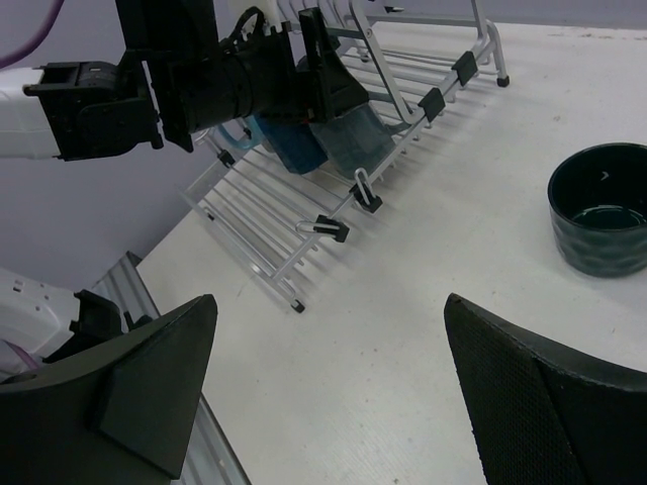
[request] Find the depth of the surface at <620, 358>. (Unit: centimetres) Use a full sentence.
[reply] From the lens, the surface at <620, 358> is about 31.6 cm away.
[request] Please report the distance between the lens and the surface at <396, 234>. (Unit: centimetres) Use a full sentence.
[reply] The camera is separated from the surface at <396, 234> by 48.9 cm.
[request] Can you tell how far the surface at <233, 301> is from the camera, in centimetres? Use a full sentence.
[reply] In camera coordinates, the surface at <233, 301> has a depth of 56.1 cm.
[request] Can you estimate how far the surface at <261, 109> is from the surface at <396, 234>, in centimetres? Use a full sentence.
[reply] The vector from the surface at <396, 234> to the surface at <261, 109> has a length of 22.0 cm.
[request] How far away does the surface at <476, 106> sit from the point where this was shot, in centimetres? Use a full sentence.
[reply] The distance from the camera to the surface at <476, 106> is 54.5 cm.
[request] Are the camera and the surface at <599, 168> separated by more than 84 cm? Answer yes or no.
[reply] no
